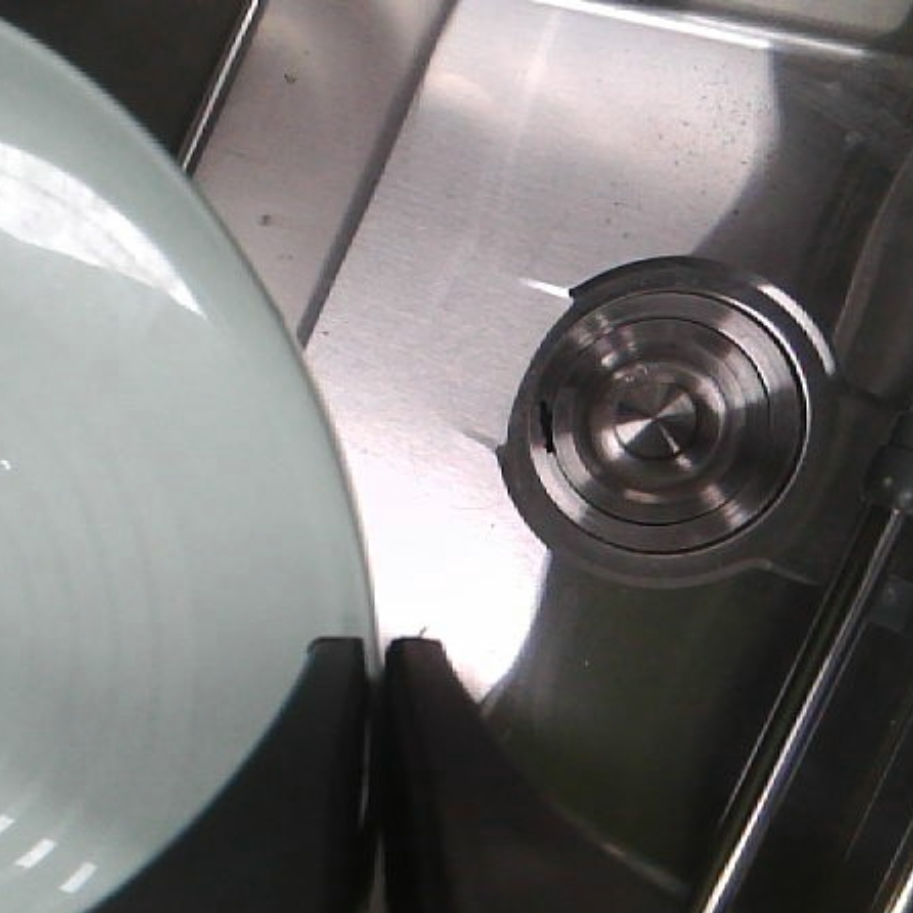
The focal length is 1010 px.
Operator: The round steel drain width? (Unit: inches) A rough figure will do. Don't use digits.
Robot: Five inches
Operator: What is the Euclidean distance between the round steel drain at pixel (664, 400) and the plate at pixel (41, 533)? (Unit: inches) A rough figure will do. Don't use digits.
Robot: Thirteen inches
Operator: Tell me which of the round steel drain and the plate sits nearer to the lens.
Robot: The plate
